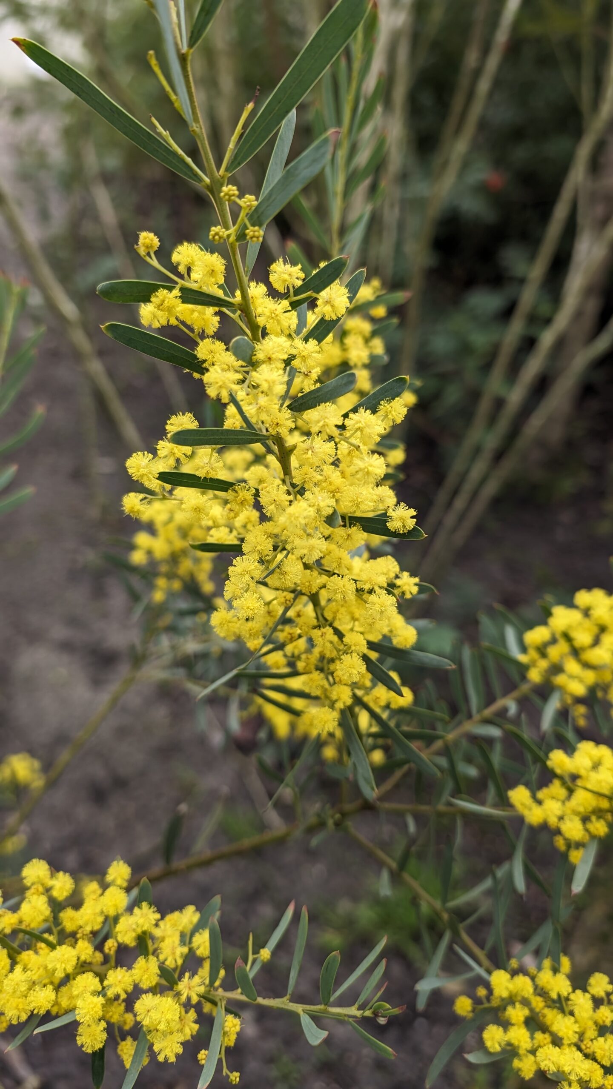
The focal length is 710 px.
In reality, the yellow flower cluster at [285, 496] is 7 cm wide.
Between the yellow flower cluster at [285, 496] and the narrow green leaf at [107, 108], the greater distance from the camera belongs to the yellow flower cluster.
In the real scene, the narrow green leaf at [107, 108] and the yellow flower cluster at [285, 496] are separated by 9 cm, point to point.
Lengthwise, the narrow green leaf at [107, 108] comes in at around 5 cm.
